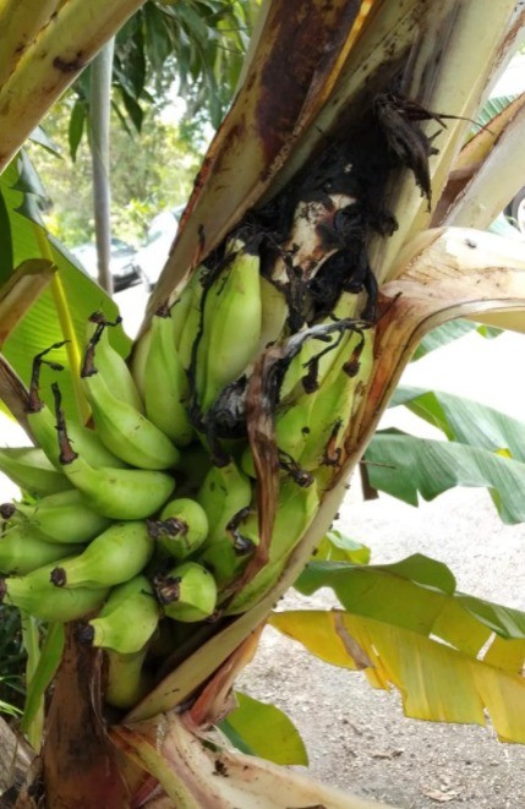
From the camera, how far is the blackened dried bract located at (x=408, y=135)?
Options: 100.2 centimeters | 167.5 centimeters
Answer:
100.2 centimeters
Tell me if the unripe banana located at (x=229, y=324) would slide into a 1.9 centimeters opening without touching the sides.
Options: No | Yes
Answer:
No
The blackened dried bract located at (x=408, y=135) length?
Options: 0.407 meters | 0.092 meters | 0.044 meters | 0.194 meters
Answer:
0.092 meters
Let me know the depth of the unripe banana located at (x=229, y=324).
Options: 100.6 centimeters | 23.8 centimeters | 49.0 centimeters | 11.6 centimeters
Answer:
100.6 centimeters
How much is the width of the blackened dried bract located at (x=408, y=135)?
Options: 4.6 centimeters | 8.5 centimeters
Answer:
4.6 centimeters
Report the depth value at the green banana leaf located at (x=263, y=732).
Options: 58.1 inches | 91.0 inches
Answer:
58.1 inches
